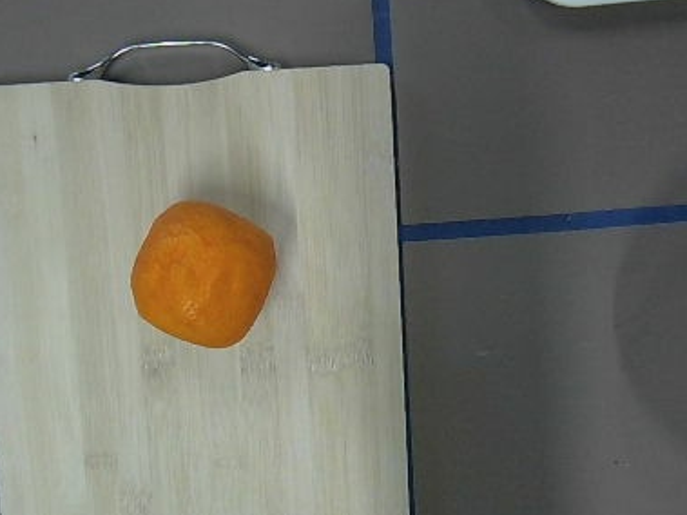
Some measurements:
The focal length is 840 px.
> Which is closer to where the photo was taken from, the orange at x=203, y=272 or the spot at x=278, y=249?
the orange at x=203, y=272
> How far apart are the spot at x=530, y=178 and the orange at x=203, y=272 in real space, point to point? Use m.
0.198 m
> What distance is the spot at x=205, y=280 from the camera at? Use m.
0.405 m
